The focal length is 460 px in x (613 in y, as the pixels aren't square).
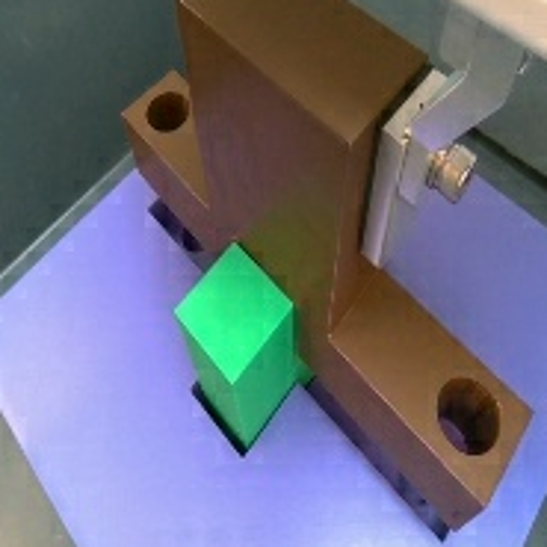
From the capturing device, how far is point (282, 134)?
0.382 ft

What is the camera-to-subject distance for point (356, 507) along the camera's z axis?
18.5 centimetres

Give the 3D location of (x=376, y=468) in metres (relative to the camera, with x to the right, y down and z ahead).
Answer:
(0.045, 0.064, 0.202)

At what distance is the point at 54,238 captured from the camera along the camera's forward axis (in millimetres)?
307

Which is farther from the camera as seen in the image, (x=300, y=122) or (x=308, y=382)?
(x=308, y=382)

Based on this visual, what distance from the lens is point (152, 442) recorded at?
0.653ft

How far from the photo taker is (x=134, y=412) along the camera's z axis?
0.204 metres

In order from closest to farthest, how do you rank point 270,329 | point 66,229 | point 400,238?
point 400,238 → point 270,329 → point 66,229

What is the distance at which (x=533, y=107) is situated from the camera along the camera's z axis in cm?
30.3

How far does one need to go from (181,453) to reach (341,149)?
13.4cm

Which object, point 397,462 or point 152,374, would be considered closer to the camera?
point 397,462

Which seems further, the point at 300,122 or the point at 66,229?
the point at 66,229

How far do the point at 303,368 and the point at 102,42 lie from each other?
21.2 centimetres

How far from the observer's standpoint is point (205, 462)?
0.195 metres

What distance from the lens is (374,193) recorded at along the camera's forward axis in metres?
0.121

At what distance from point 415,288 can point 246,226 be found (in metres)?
0.101

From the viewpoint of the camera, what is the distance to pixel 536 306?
0.216 metres

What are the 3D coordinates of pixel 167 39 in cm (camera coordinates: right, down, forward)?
(-7.7, -12.6, 32.8)

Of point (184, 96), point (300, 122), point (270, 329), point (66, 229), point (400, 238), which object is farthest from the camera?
point (66, 229)

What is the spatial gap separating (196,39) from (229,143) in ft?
0.084

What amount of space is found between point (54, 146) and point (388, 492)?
0.829 feet

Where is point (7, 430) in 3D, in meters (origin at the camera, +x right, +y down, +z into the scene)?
(-0.147, 0.065, 0.258)

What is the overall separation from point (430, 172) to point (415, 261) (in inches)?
4.96
